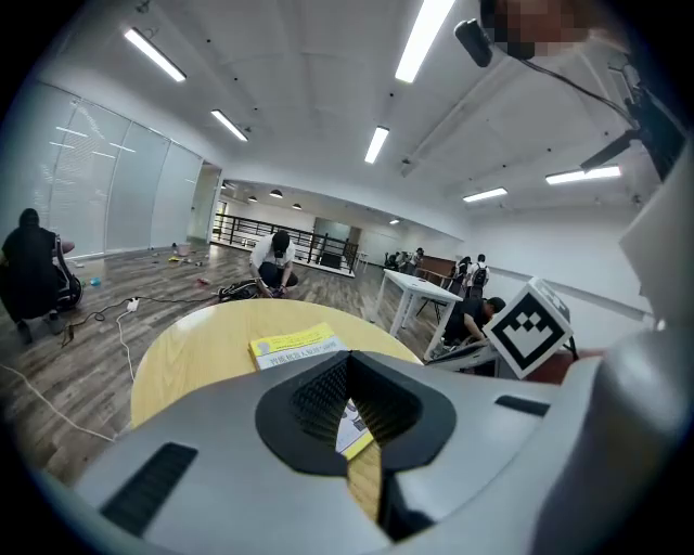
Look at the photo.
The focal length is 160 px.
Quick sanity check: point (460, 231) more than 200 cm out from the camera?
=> yes
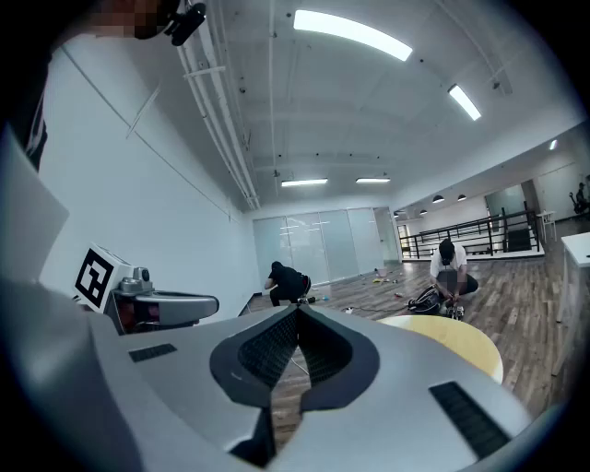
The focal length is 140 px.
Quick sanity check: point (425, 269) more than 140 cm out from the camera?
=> yes
